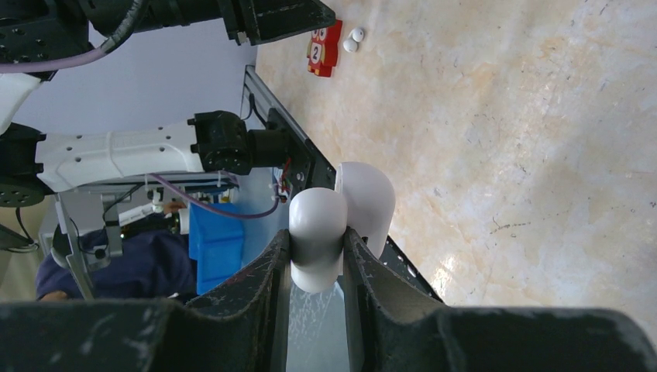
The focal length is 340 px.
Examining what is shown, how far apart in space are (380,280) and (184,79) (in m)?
0.763

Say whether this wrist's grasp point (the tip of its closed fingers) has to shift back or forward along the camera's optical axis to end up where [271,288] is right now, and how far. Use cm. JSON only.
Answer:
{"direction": "back", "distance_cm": 6.4}

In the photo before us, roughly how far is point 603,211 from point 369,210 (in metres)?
0.141

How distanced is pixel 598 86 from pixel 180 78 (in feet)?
2.420

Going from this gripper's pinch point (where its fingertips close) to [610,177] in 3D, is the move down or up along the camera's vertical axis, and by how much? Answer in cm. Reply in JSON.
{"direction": "up", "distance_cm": 2.6}

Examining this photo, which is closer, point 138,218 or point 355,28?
point 355,28

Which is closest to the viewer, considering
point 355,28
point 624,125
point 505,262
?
point 624,125

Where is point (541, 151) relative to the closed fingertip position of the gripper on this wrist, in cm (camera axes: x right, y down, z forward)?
(14.0, -4.4, 6.3)

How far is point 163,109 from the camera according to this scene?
2.428 feet

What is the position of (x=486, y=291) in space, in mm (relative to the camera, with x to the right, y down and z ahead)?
(121, 79, 254)

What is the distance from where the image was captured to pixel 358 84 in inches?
15.25

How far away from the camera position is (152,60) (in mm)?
675

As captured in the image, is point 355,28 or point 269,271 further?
point 355,28

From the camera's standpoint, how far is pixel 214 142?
473 millimetres

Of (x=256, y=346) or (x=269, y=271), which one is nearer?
(x=256, y=346)

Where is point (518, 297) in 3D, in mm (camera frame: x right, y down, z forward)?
(133, 77, 232)

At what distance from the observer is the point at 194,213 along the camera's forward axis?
0.845m

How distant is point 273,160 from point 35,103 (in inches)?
19.01

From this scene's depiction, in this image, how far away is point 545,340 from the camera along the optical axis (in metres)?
0.032

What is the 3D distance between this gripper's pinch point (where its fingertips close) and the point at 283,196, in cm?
46.4

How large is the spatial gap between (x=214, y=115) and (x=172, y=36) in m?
0.307

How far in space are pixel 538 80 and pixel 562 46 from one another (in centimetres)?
2.2

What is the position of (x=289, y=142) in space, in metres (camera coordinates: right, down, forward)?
(-0.064, -0.074, 0.546)

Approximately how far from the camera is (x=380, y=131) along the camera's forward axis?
1.170 feet

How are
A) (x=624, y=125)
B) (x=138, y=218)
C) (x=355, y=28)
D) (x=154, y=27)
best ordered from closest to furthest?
1. (x=624, y=125)
2. (x=154, y=27)
3. (x=355, y=28)
4. (x=138, y=218)

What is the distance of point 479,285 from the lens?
0.260 m

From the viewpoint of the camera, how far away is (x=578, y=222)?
19.6 cm
